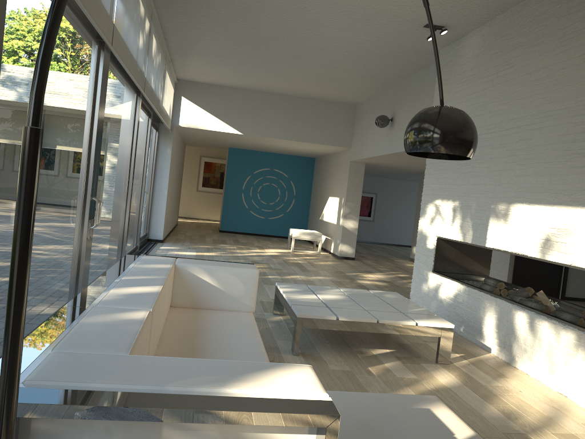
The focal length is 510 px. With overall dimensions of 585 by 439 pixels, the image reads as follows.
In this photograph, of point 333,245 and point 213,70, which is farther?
point 333,245

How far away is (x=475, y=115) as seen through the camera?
16.5 ft

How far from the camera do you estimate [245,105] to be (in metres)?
9.60

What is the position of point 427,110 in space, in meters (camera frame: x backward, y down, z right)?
(-1.95, -0.39, 0.52)

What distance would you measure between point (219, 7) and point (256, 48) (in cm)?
140

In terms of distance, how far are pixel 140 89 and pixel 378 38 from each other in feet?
8.93

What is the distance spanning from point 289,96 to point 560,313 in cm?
691

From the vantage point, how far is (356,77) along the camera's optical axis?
7746 mm

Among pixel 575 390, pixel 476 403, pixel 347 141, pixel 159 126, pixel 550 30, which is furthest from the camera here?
pixel 347 141

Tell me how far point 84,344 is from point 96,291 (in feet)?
2.50

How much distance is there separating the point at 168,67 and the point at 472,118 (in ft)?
16.1

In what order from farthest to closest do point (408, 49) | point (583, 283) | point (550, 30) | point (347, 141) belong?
point (347, 141)
point (583, 283)
point (408, 49)
point (550, 30)

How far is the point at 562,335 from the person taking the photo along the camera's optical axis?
353 cm

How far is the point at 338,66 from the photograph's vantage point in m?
7.23

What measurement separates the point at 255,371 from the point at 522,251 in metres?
3.29

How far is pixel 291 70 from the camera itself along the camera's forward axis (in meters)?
7.73

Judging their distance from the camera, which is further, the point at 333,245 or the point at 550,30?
the point at 333,245

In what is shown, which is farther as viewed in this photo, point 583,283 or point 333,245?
point 333,245

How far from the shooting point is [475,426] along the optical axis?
279 centimetres

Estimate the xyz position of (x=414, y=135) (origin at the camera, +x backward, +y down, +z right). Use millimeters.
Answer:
(-1935, -295, 466)

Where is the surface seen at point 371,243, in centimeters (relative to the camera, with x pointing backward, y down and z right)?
(-1483, 90, 230)

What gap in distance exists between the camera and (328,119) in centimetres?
988

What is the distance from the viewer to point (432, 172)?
583 centimetres
